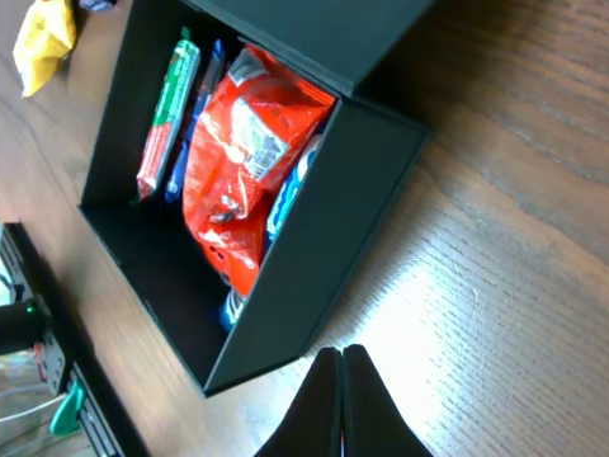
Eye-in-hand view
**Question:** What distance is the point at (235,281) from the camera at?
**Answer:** Looks like 26.2 cm.

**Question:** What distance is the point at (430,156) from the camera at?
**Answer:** Looks like 22.4 cm.

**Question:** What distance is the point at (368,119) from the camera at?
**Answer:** Looks like 18.2 cm.

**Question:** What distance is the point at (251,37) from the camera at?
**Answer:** Looks like 20.0 cm.

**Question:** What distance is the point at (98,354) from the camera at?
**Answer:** Looks like 51.2 cm.

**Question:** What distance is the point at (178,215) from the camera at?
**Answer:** Looks like 36.2 cm.

